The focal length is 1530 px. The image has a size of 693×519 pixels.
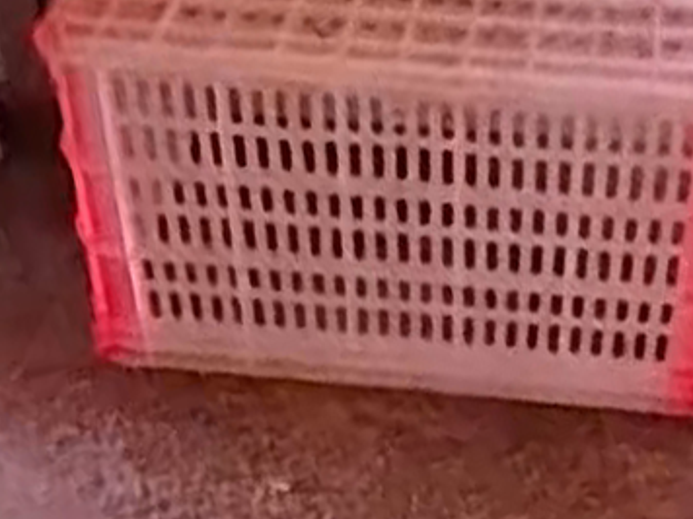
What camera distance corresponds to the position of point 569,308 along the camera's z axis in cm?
112.2

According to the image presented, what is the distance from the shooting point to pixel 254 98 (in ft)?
3.483

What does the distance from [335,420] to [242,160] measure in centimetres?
21.3

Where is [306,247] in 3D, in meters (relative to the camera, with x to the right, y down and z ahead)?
(-0.029, -0.008, 1.123)

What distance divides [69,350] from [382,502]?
0.281 metres

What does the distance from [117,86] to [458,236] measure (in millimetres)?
260

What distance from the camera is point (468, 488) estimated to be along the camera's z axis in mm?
1108

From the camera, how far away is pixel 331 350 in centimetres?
118.3

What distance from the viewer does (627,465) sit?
1119 millimetres

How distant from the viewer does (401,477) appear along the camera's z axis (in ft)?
3.660

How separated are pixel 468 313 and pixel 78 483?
31.3 cm

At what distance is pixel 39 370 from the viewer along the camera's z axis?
3.979 feet

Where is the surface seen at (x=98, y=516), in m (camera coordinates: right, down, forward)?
(-0.178, 0.185, 1.111)

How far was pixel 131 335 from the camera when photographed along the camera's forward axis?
119.2 cm

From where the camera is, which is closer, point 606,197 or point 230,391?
point 606,197

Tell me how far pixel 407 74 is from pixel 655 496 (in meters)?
0.354

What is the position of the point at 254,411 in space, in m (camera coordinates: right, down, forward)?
(-0.070, 0.116, 1.174)

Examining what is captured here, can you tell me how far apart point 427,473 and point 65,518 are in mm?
264

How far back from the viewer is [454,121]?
1044 millimetres
